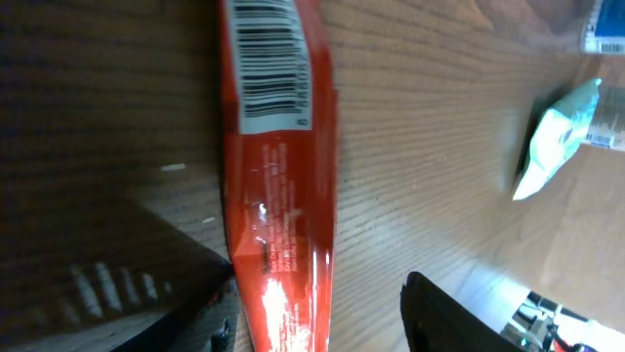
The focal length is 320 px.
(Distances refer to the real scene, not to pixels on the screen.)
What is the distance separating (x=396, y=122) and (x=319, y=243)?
6.5cm

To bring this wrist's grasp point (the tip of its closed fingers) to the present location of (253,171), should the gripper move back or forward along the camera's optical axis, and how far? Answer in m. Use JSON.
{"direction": "back", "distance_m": 0.020}

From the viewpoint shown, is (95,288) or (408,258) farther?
(408,258)

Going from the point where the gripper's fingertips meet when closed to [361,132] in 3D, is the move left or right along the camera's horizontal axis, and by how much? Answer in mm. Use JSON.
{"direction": "right", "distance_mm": 18}

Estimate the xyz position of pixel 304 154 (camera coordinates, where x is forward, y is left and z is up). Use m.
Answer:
(0.079, 0.003, 0.005)

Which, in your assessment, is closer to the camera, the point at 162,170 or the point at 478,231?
the point at 162,170

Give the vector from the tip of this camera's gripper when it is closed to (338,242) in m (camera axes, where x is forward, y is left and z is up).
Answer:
(0.032, -0.010, 0.007)

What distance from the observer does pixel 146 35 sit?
0.199 ft

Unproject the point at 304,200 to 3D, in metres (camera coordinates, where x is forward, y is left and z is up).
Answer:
(0.082, 0.003, -0.006)

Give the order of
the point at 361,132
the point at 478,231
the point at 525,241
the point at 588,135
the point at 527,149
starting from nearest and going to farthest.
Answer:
the point at 361,132 < the point at 478,231 < the point at 527,149 < the point at 588,135 < the point at 525,241

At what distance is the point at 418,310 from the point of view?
3.17 inches

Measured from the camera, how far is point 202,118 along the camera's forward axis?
0.073 m

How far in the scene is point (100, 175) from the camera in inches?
2.47

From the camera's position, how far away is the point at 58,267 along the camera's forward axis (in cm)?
6.3

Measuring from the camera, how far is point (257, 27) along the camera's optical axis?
6.8 centimetres

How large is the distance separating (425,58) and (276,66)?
0.081m

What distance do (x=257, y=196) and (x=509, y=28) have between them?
179 mm

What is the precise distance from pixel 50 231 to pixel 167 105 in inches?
1.29

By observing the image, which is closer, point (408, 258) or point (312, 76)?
point (312, 76)

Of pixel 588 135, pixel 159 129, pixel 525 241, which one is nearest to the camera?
pixel 159 129

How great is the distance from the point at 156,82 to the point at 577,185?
0.811 m

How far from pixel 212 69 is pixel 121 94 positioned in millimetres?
19

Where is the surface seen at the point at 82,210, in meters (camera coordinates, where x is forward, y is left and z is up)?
(0.063, 0.046, -0.007)

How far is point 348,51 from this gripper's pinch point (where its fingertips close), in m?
0.073

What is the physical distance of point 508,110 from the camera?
0.710 ft

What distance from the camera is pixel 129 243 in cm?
7.1

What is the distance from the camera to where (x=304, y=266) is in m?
0.087
